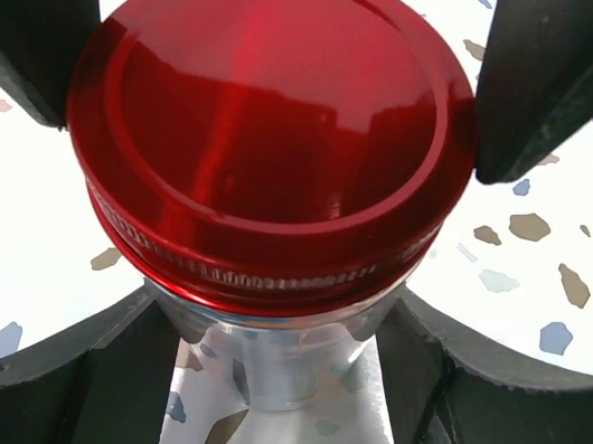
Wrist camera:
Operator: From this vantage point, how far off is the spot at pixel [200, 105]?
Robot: about 6.4 cm
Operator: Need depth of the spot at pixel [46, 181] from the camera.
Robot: about 19.9 cm
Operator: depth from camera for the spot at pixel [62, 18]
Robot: about 6.3 cm
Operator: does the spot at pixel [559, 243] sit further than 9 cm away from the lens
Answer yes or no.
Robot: yes
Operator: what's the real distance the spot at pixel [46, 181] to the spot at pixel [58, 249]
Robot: about 3.6 cm
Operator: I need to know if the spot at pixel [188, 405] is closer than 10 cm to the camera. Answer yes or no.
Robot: no
